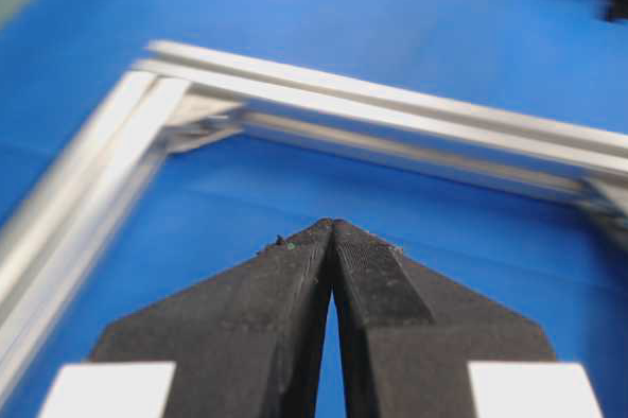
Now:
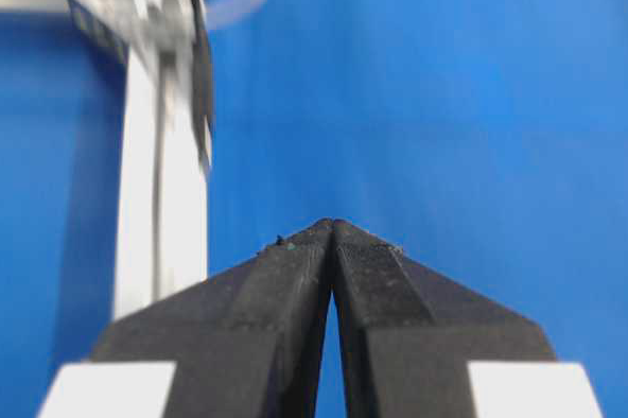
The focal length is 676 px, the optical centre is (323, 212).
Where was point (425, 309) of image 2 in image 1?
on the gripper
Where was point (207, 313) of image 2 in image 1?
on the gripper
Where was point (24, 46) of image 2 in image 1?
[531, 213]
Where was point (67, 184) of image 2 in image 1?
[587, 353]
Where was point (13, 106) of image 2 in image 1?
[529, 269]
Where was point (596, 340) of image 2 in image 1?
out of view
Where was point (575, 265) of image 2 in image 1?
out of view
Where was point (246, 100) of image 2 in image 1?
out of view
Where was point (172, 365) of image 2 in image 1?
on the gripper
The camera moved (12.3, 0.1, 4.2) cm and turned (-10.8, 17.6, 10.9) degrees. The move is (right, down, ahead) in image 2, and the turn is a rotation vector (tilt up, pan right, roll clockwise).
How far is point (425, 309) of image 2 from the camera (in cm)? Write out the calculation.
Same point in image 1: it moves with the camera, so can't triangulate
Estimated depth ≈ 8.3 cm
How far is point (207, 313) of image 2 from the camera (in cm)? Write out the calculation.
Same point in image 1: it moves with the camera, so can't triangulate
Estimated depth ≈ 8.2 cm
